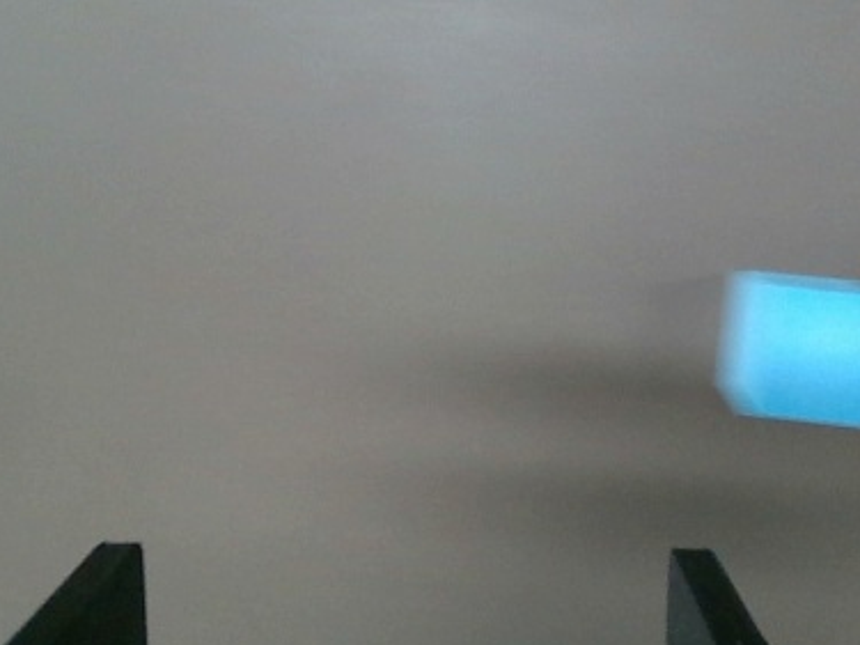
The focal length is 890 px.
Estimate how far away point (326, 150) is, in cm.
48.2
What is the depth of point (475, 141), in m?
0.472
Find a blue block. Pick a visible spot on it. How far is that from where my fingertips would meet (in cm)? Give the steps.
Where the fingertips would meet: pixel (410, 564), depth ≈ 16.4 cm
Blue block: pixel (808, 343), depth ≈ 38.9 cm
Forward = object depth - fingertip depth = 38.9 - 16.4 = 22.5 cm
Right of the fingertips ≈ 16.1 cm
Down from the fingertips ≈ -1.2 cm
Straight-line distance = √(forward² + right² + down²) = √(22.5² + 16.1² + (-1.2)²) = 27.7 cm
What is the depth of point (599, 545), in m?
0.485
